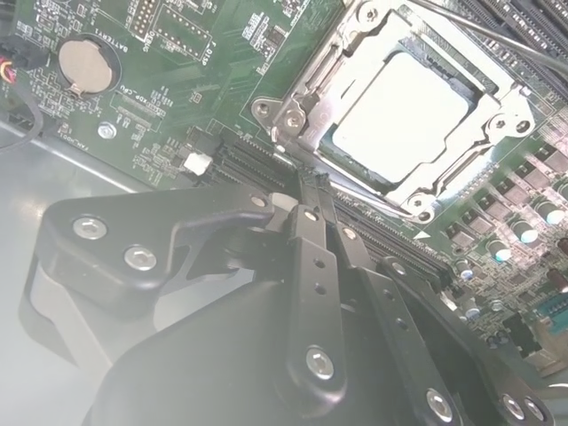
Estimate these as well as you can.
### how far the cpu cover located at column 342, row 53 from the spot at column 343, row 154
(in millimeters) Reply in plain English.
The vector from the cpu cover located at column 342, row 53 to the spot at column 343, row 154 has a length of 41 millimetres.

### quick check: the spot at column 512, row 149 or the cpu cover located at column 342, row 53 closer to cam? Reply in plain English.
Between the spot at column 512, row 149 and the cpu cover located at column 342, row 53, the one closer to the camera is the cpu cover located at column 342, row 53.

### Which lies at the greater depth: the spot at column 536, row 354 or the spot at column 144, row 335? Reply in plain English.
In terms of distance to the camera, between the spot at column 536, row 354 and the spot at column 144, row 335 the larger belongs to the spot at column 536, row 354.

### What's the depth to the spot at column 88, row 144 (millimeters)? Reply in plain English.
In camera coordinates, the spot at column 88, row 144 has a depth of 158 millimetres.

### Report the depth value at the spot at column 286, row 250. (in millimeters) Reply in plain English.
The photo places the spot at column 286, row 250 at a depth of 99 millimetres.

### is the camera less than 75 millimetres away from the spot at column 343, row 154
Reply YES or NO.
NO

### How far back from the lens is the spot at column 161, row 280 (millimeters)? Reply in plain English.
The range from the camera to the spot at column 161, row 280 is 70 millimetres.

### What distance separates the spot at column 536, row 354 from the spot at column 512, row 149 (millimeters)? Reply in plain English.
The spot at column 536, row 354 and the spot at column 512, row 149 are 120 millimetres apart.

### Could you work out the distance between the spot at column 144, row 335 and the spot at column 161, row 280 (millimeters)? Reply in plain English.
The straight-line distance between the spot at column 144, row 335 and the spot at column 161, row 280 is 11 millimetres.

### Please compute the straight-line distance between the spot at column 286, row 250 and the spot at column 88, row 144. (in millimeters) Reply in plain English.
The 3D distance between the spot at column 286, row 250 and the spot at column 88, row 144 comes to 114 millimetres.

